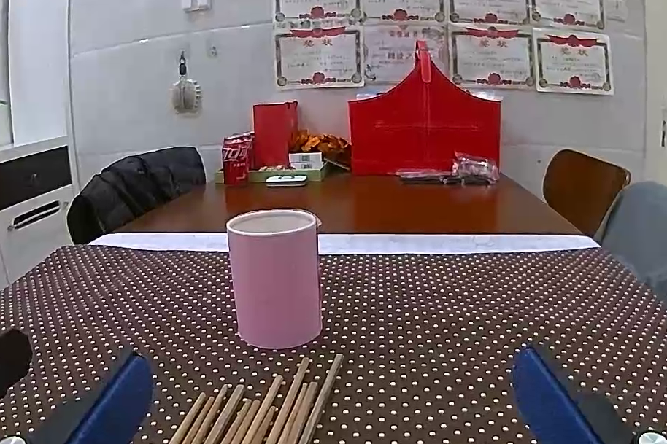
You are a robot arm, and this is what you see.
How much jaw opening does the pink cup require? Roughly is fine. Around 76 millimeters, I'd say.
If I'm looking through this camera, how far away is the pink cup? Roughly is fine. The depth is 369 millimeters.
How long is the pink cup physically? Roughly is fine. Approximately 132 millimeters.
